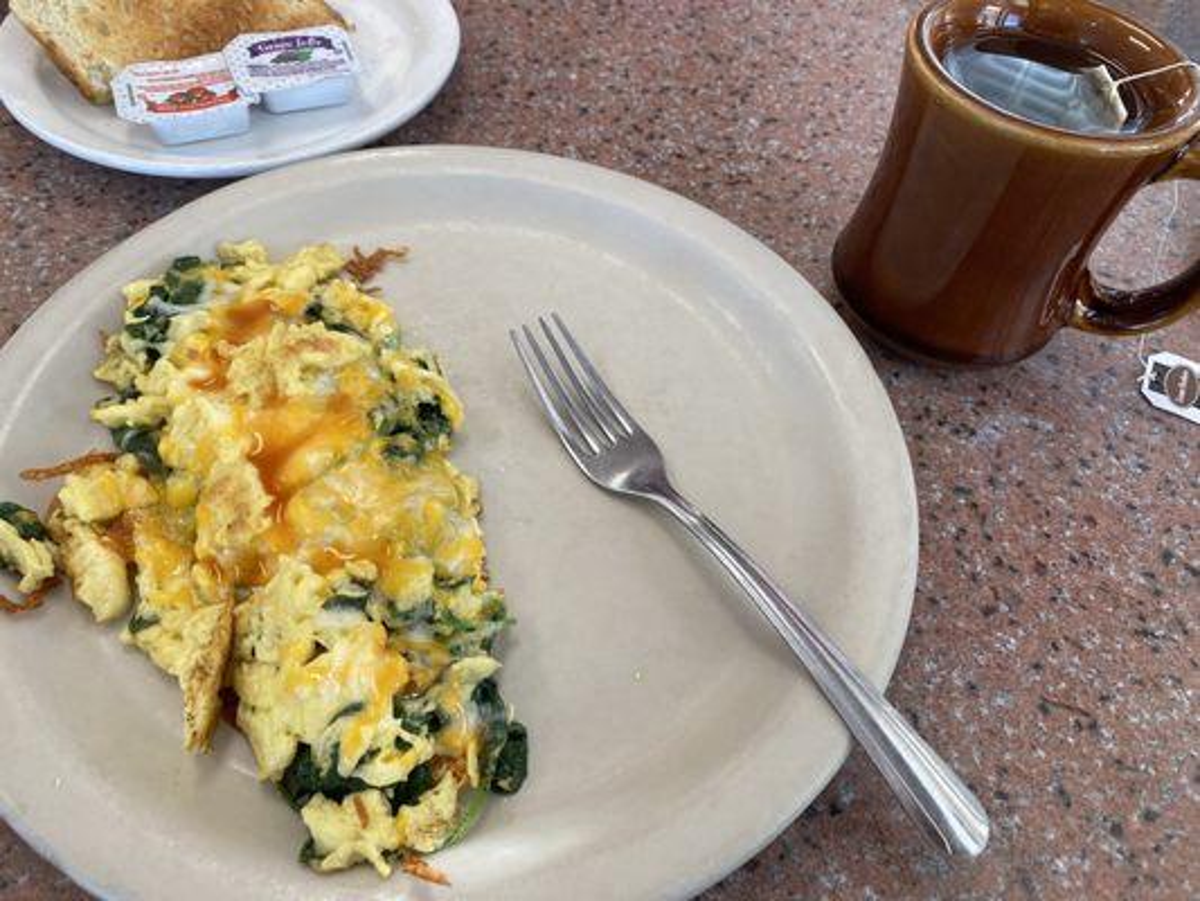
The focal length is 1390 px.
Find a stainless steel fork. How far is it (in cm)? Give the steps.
Position in the image: (820, 656)
Endpoints: (514, 332), (982, 845)
Apparent size = sqrt((982 - 514)**2 + (845 - 332)**2) = 694 px
Real size ~ 17.0 cm
Distance = focal length * real size / apparent size = 1390 * 17.0 / 694 = 34.0 cm
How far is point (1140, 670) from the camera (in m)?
0.366
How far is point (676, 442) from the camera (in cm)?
39.2
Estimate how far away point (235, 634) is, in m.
0.331
